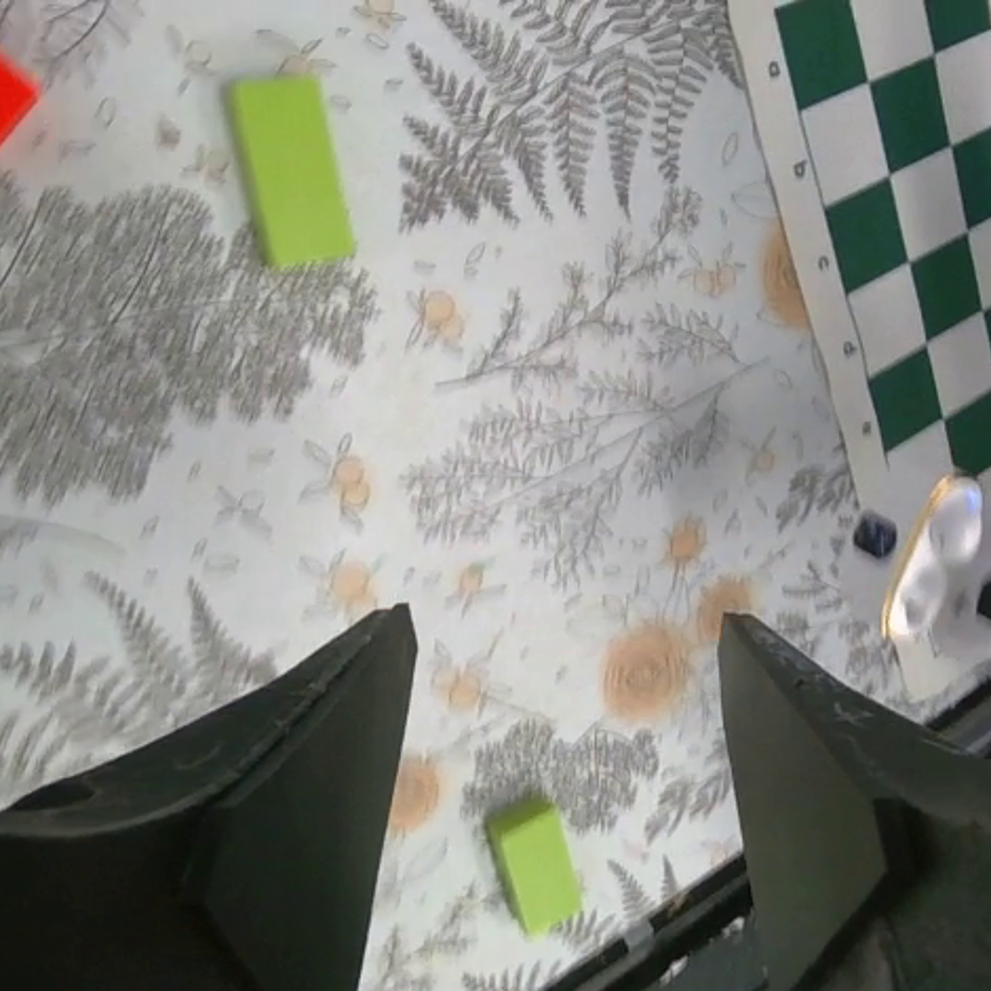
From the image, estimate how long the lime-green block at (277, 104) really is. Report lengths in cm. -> around 5.0 centimeters
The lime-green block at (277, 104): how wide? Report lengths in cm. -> around 2.5 centimeters
